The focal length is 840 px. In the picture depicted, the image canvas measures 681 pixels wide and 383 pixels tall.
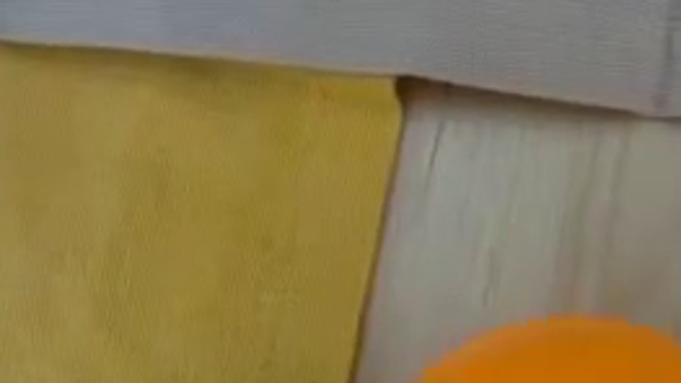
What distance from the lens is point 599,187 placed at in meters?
0.116

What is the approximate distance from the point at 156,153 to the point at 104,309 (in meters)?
0.024

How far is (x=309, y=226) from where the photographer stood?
0.406 feet

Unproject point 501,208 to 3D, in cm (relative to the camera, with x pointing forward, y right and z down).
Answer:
(11.9, 2.3, 0.2)

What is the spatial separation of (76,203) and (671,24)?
90 millimetres

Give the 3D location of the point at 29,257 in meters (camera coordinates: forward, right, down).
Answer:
(0.131, -0.045, 0.010)

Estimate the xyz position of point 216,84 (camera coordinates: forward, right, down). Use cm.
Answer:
(13.1, -1.8, -1.5)

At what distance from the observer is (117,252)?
12.9cm

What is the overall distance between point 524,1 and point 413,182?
1.20 inches

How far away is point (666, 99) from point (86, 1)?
85 millimetres

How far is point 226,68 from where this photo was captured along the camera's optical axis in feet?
0.429

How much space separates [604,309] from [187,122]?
66 millimetres

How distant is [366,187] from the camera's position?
123 millimetres

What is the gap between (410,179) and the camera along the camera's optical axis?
0.123 metres

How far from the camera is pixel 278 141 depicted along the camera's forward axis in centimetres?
12.7

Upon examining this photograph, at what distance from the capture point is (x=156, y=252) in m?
0.127

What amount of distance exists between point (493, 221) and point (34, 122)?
7.0cm

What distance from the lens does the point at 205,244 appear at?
0.414 feet
